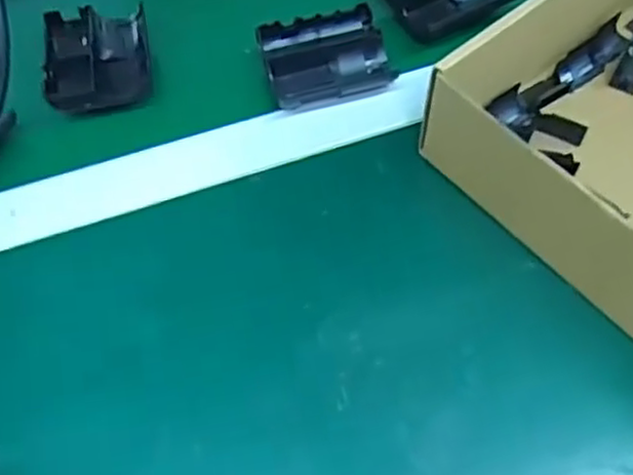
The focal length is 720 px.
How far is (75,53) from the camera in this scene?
46.3 cm

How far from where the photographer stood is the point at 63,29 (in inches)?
18.76

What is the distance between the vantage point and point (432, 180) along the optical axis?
426 millimetres

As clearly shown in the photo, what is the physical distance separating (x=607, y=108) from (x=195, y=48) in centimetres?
46.4

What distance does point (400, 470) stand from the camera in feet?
1.123

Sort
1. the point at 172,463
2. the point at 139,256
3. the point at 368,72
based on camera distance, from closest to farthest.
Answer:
the point at 172,463 < the point at 139,256 < the point at 368,72

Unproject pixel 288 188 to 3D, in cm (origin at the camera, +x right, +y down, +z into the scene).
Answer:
(-1.7, -2.9, 42.6)

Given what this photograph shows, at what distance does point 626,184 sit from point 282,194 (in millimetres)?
202

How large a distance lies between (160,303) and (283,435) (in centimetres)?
9.5

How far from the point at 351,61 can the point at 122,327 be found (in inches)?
8.74

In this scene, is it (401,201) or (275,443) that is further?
(401,201)

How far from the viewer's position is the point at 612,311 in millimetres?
371

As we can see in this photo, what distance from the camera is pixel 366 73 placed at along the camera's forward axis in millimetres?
464

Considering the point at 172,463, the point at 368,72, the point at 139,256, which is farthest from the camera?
the point at 368,72

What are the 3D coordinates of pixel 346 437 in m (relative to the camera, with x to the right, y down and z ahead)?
(0.014, 0.097, 0.349)

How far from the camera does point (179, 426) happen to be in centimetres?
35.1

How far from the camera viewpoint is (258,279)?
38.9 centimetres

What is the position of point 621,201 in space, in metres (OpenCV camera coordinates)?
(0.176, -0.021, 0.413)

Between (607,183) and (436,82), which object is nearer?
(436,82)

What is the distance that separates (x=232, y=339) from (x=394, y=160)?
6.00 inches

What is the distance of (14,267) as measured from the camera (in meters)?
0.374

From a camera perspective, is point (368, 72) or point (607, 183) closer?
point (607, 183)

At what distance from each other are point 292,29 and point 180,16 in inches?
12.64
